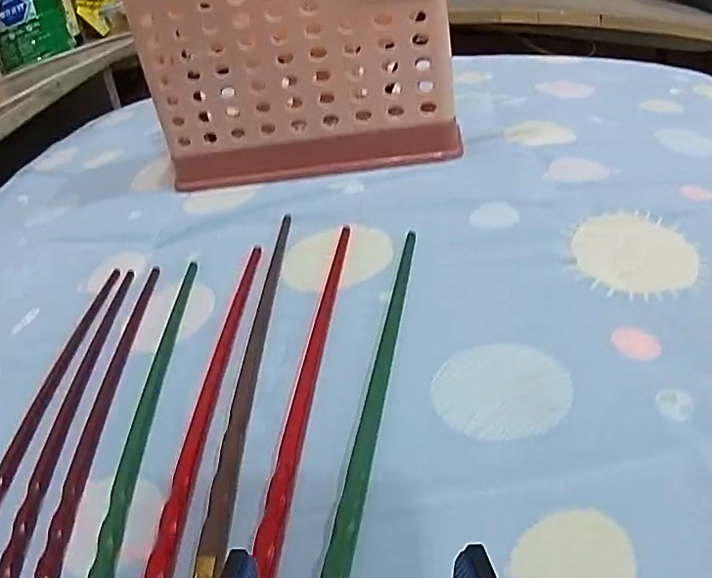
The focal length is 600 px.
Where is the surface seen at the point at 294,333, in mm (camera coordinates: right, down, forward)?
(-25, 18, 245)

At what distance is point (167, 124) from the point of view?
366 mm

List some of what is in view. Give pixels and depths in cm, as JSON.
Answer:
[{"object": "pink perforated utensil holder", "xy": [303, 64], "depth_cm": 33.2}]

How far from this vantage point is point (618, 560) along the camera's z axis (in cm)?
14.3

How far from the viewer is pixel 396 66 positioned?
0.33 metres

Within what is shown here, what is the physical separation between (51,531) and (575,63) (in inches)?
22.20

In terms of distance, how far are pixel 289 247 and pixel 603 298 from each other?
151 millimetres

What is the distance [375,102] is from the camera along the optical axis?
0.35 meters

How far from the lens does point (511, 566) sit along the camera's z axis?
0.487ft

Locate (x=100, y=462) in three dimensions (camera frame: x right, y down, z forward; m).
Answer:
(-0.095, 0.061, 0.204)

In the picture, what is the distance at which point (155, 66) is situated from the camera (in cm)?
34.2

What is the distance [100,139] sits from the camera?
543 mm

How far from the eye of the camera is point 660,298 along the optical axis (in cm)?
23.1

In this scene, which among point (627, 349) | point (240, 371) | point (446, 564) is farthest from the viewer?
point (240, 371)

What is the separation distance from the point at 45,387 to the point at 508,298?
20.4 centimetres

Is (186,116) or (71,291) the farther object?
(186,116)

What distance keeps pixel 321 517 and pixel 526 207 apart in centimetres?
19.6

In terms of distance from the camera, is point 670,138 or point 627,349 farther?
point 670,138
